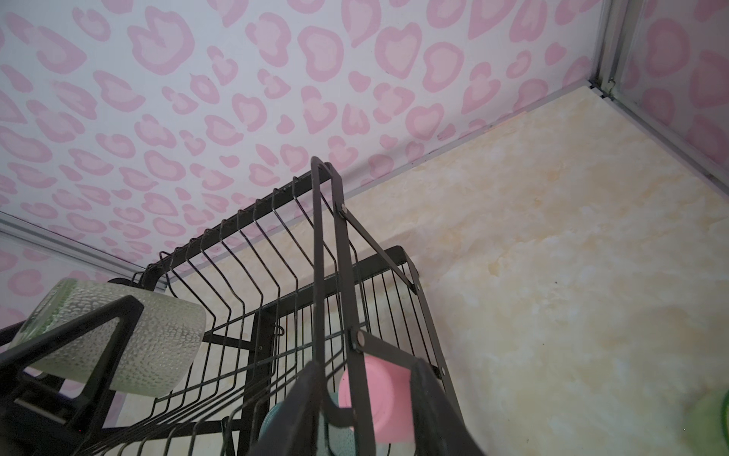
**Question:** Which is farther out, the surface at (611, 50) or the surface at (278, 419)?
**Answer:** the surface at (611, 50)

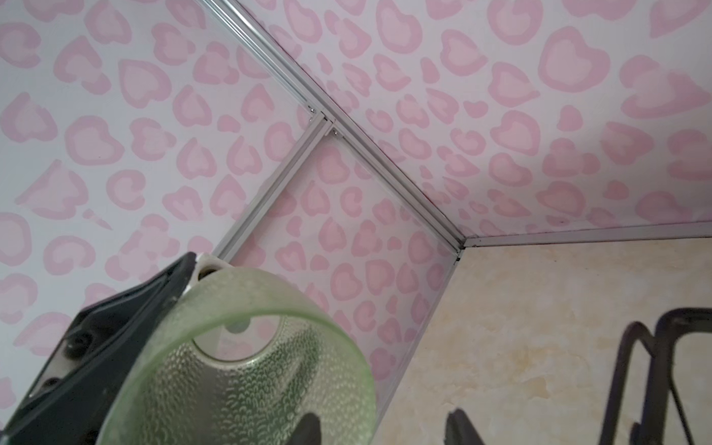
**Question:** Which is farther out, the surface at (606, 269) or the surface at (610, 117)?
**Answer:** the surface at (606, 269)

